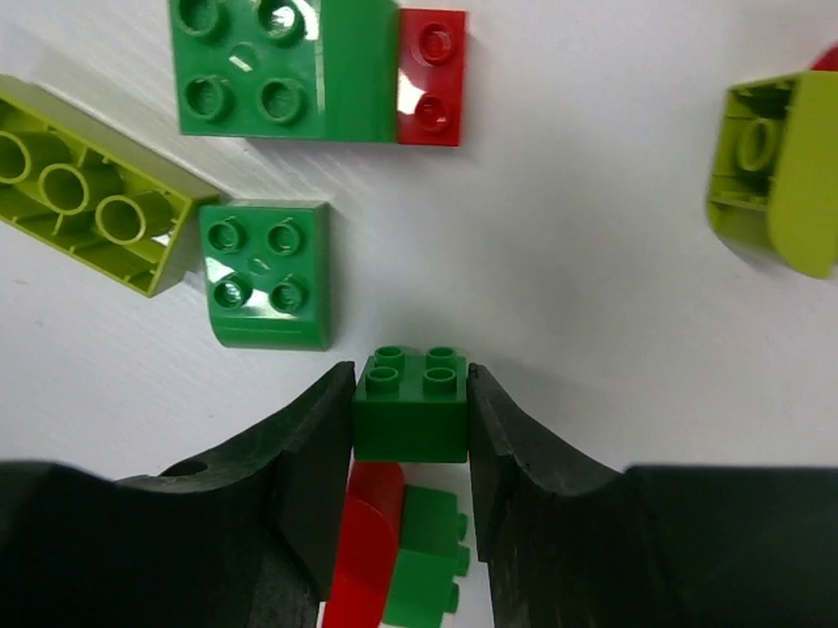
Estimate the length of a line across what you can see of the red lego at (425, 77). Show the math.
Real span ≈ 1.6 cm
Edges: (398, 76), (464, 79)
Span in the image = sqrt((464 - 398)^2 + (79 - 76)^2) = 66 px
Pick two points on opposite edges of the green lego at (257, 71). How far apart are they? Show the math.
Real span ≈ 4.8 cm
Edges: (176, 71), (397, 71)
Span in the image = 397 - 176 = 221 px
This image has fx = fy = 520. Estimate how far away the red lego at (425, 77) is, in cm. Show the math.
Depth = focal length * real span / span in the image = 520 * 1.6 / 66 = 12.6 cm
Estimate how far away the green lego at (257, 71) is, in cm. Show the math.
Depth = focal length * real span / span in the image = 520 * 4.8 / 221 = 11.3 cm
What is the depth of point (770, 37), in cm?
13.9
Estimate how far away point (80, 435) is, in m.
0.181
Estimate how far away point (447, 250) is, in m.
0.158
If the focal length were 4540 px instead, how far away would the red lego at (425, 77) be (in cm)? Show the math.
Depth = focal length * real span / span in the image = 4540 * 1.6 / 66 = 110.1 cm
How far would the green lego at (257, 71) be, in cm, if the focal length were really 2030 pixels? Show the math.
Depth = focal length * real span / span in the image = 2030 * 4.8 / 221 = 44.1 cm
